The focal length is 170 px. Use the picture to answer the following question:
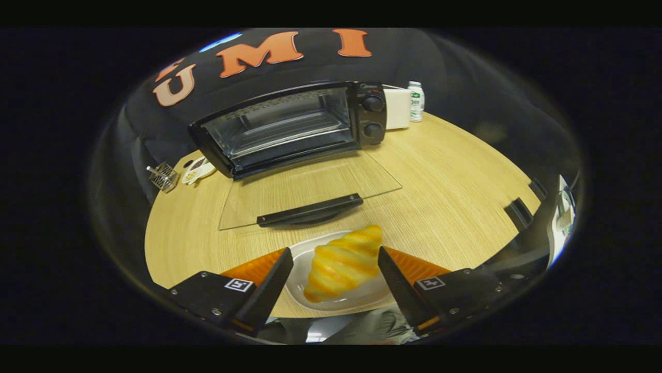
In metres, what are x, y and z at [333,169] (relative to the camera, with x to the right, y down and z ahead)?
(-0.003, -0.056, 0.340)

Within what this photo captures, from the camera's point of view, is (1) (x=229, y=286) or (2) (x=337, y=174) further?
(2) (x=337, y=174)

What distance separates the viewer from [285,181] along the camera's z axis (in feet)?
1.109

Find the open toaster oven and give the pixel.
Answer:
(289, 127)

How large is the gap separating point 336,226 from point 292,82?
29.10 inches

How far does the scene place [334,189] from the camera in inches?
12.08

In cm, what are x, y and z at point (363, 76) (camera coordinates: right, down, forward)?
(13.8, -64.5, 61.8)

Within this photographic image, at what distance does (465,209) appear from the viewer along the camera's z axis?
24.0 centimetres

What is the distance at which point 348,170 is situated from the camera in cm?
33.1

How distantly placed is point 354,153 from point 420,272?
0.315m

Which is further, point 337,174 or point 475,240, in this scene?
point 337,174

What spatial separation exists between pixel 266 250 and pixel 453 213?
0.323 metres

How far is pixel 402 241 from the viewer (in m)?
0.228

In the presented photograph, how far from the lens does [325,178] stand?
0.327 meters

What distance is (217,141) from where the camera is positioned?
0.874 feet

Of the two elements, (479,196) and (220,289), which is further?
(479,196)

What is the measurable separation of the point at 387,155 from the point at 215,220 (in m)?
0.412

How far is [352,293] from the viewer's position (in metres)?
0.180
